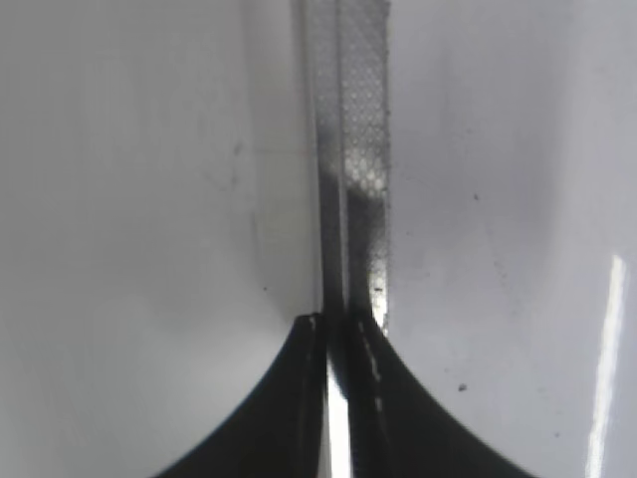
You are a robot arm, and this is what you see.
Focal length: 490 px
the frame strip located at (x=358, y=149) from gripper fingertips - 50mm
